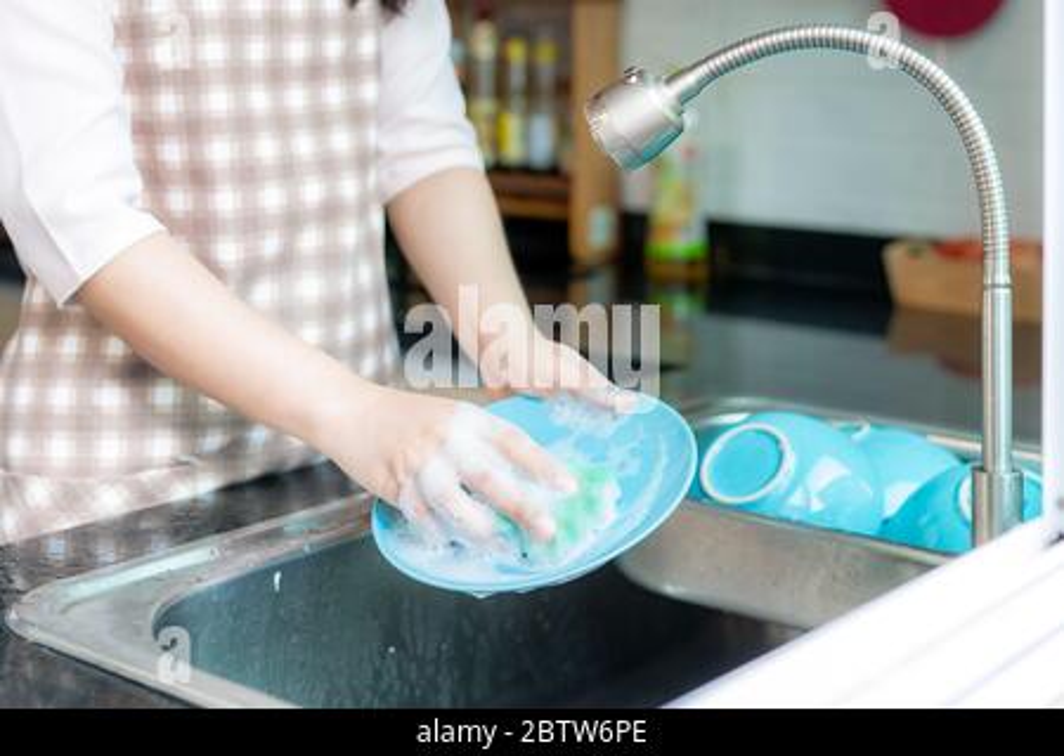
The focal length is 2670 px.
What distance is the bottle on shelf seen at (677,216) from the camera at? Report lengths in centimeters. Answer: Estimated at 350.4cm.
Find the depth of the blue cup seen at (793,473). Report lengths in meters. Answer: Its depth is about 1.884m.
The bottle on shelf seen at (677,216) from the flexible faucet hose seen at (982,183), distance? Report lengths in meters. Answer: It comes to 1.913m.
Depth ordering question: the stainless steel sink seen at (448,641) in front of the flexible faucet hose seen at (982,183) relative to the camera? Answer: no
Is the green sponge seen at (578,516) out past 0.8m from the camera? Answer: yes
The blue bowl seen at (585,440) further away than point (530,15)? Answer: no
